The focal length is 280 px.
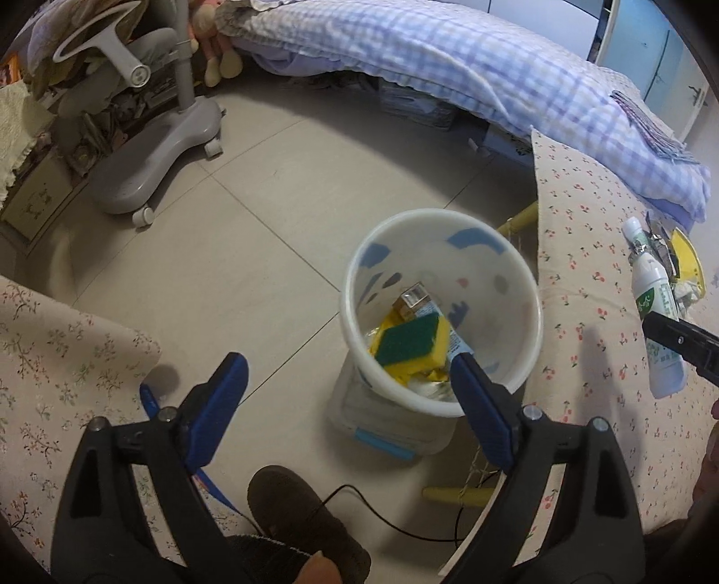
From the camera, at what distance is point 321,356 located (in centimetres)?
49.4

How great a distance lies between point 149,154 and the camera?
633 millimetres

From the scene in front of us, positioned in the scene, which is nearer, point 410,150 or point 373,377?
point 373,377

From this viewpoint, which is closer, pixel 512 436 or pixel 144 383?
pixel 512 436

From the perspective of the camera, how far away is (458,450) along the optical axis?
415mm

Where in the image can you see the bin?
[446,307]

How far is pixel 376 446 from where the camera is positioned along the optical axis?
12.38 inches

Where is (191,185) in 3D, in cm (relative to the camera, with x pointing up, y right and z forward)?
(29.6, -47.4, 70.2)

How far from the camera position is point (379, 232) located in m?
0.235

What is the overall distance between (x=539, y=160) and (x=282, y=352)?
0.539m

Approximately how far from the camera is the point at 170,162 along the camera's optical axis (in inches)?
26.09

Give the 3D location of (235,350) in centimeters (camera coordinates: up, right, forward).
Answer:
(-13.0, -22.0, 49.5)

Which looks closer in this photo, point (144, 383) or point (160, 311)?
point (144, 383)

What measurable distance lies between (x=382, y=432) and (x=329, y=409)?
0.078 meters

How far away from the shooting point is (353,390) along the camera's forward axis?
1.142 feet

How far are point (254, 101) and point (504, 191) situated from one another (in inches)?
40.00

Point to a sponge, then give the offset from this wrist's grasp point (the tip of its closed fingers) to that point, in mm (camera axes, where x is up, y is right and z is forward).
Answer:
[411, 343], offset (-31, 69, 161)

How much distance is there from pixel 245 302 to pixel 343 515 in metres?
0.459

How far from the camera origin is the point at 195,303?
536mm
